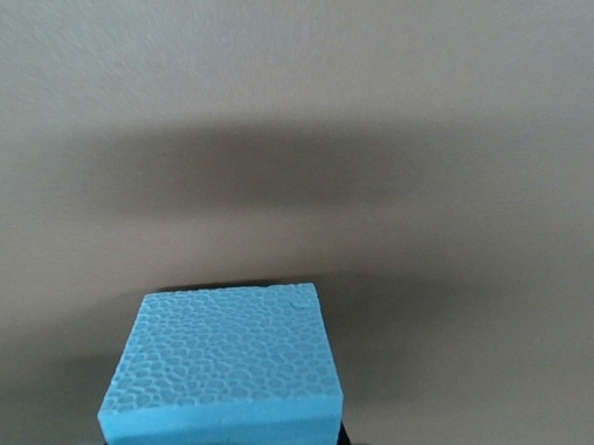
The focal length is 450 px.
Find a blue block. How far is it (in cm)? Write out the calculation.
Location: (220, 416)
Edges: (103, 402), (342, 402)
Apparent size = 342 − 103 = 239 px
True size ≈ 6.1 cm
Distance = focal length × true size ÷ apparent size = 450 × 6.1 ÷ 239 = 11.5 cm
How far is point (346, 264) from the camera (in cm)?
18.0
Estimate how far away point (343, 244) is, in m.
0.178
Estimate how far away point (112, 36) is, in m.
0.145
